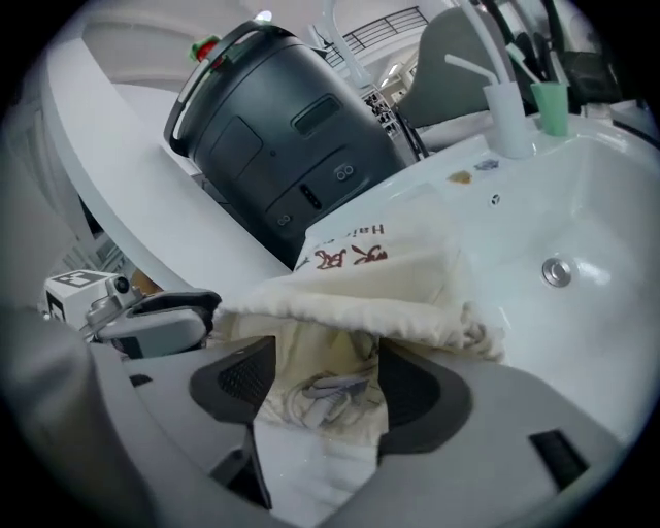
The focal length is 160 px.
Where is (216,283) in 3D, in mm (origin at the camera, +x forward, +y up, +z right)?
(326, -52, -270)

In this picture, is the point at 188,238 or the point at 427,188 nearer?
the point at 427,188

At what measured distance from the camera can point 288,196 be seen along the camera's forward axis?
1.412 ft

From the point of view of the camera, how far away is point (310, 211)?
0.46 m

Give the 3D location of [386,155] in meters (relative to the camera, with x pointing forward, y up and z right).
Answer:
(0.364, 0.293, 0.159)

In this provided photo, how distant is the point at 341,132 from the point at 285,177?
0.630 feet

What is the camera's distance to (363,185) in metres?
0.40

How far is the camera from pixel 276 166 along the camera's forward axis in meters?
0.38

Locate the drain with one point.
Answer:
[557, 271]

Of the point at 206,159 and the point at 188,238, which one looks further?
the point at 206,159

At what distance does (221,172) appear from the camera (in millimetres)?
387

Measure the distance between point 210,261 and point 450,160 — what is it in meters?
0.55

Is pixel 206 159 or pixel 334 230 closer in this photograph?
pixel 334 230

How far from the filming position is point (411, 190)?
0.776 ft

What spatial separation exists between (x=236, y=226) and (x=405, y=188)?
0.46 metres

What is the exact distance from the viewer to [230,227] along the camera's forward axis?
0.41 m

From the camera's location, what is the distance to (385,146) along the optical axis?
355mm

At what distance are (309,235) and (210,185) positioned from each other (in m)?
0.43
